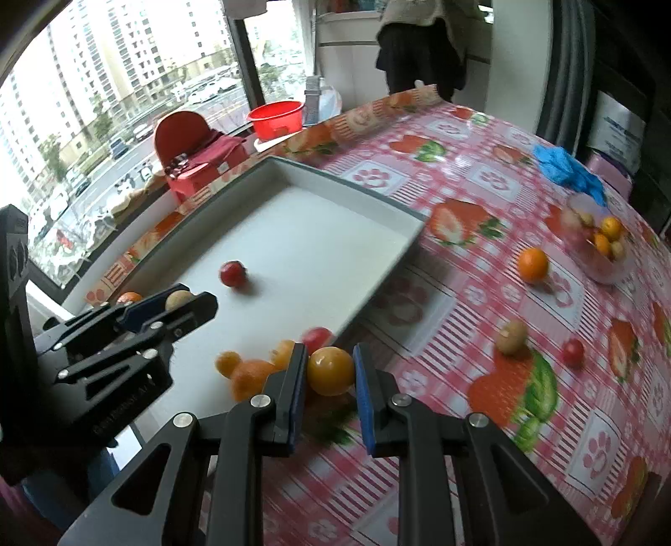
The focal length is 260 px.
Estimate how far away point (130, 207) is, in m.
1.03
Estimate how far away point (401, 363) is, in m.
0.18
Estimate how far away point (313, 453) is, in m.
0.15
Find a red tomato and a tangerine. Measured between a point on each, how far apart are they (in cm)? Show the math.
Red tomato: at (231, 274), depth ≈ 20.8 cm
Tangerine: at (532, 262), depth ≈ 17.5 cm
Gap in the image plane ≈ 26.2 cm
Depth gap = 20.8 - 17.5 = 3.3 cm
Straight-line distance = √(gap in the image plane² + depth gap²) = √(26.2² + 3.3²) = 26.4 cm
